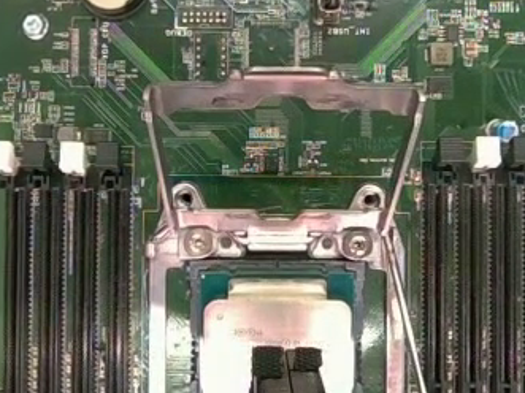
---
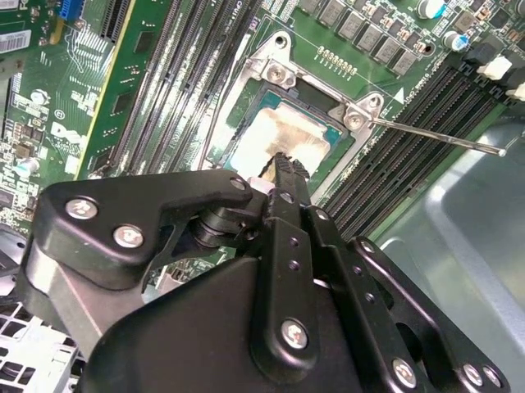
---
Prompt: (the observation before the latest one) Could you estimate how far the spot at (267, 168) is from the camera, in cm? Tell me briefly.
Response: The spot at (267, 168) sits 19.0 centimetres from the camera.

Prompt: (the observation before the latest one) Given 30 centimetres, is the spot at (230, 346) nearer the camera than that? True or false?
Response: True

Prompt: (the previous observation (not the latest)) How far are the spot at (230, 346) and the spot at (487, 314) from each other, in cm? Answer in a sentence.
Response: Going straight from the spot at (230, 346) to the spot at (487, 314) covers 7.6 centimetres.

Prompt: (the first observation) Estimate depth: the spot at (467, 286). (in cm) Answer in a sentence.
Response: The z-distance from the camera to the spot at (467, 286) is 19.0 centimetres.

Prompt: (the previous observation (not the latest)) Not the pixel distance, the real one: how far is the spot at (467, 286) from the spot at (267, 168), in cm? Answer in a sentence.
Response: The spot at (467, 286) and the spot at (267, 168) are 6.8 centimetres apart.

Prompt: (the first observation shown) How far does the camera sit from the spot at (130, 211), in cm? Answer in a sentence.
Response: From the lens, the spot at (130, 211) is about 18.9 centimetres away.

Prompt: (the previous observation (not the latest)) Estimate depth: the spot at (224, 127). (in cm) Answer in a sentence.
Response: The camera's distance to the spot at (224, 127) comes out to 18.9 centimetres.

